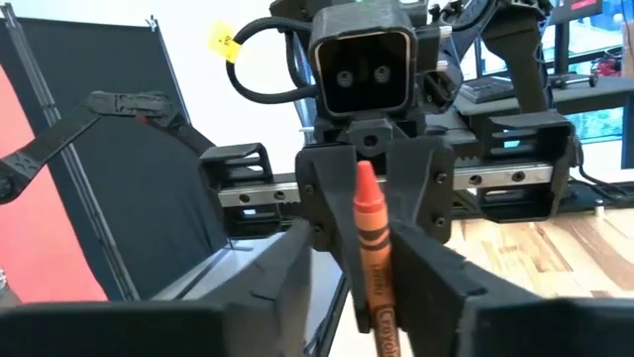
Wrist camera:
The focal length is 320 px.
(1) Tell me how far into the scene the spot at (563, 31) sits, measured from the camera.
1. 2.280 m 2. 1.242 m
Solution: 2. 1.242 m
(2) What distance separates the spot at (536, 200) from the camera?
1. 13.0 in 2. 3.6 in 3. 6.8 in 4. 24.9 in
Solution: 3. 6.8 in
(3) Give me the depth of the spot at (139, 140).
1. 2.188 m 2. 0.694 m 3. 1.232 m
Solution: 1. 2.188 m
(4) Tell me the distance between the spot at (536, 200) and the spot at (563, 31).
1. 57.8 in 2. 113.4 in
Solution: 1. 57.8 in
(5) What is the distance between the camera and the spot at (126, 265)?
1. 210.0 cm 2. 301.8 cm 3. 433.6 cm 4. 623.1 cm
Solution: 1. 210.0 cm
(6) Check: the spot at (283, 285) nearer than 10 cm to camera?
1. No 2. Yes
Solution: 2. Yes
